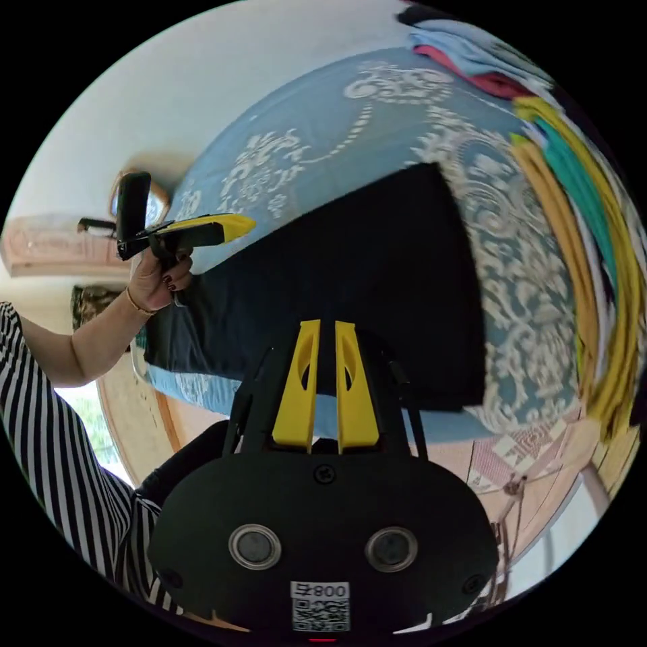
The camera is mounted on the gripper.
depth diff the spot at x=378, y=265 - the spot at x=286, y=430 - 12cm.
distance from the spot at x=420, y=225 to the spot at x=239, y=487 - 22cm.
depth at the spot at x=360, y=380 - 8cm.
